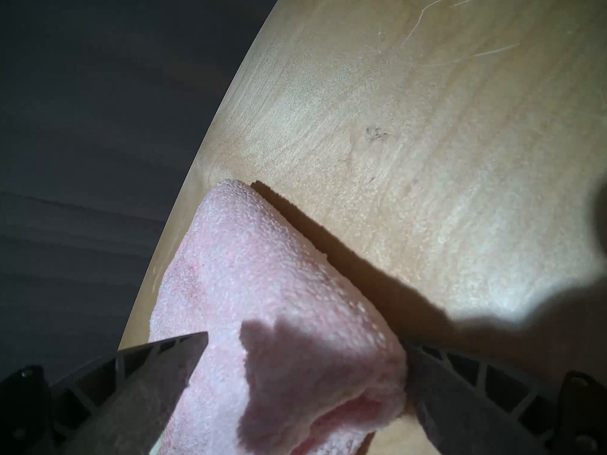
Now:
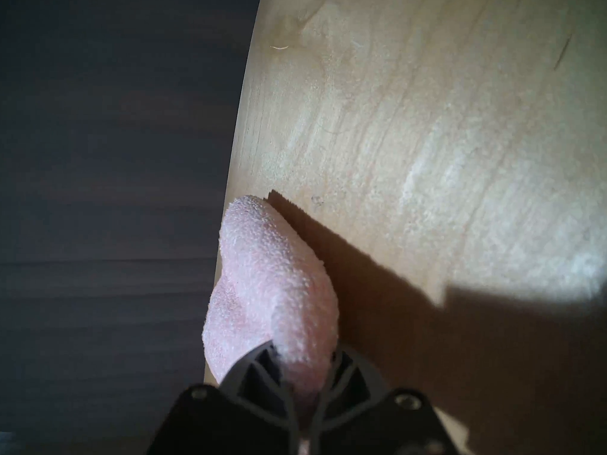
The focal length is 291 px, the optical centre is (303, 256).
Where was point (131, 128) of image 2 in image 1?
[93, 52]
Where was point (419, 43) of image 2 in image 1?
[537, 14]
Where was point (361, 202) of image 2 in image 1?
[449, 136]
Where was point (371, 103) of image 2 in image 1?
[476, 47]
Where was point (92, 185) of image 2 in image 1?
[32, 105]
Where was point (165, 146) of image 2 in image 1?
[122, 81]
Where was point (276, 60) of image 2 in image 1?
out of view
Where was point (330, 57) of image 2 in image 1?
[420, 1]
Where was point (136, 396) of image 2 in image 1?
[28, 358]
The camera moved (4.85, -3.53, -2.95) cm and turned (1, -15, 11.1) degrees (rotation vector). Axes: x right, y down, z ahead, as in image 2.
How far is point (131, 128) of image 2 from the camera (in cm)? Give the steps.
In image 1: (93, 52)
Lens distortion: too large to triangulate
Depth ≈ 70.3 cm
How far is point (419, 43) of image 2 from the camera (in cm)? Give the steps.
In image 1: (537, 14)
Lens distortion: too large to triangulate
Depth ≈ 8.9 cm
